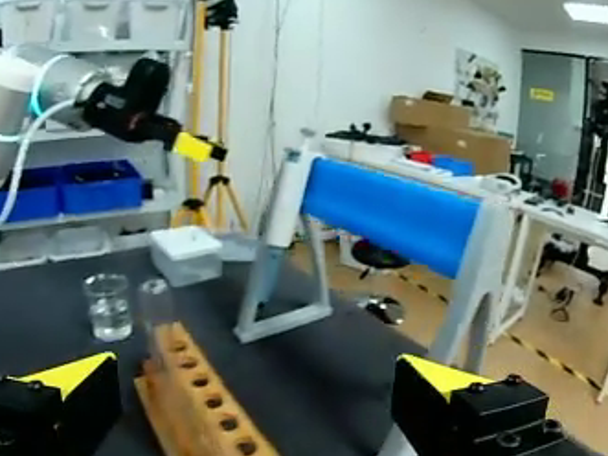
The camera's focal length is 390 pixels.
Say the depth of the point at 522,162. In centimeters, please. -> ~403.5 centimeters.
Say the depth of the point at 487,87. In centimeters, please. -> ~442.7 centimeters.
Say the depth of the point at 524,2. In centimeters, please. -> ~347.2 centimeters.
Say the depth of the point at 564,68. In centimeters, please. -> ~442.9 centimeters.
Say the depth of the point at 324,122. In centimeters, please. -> ~308.3 centimeters.
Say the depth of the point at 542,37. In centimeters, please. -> ~452.6 centimeters.
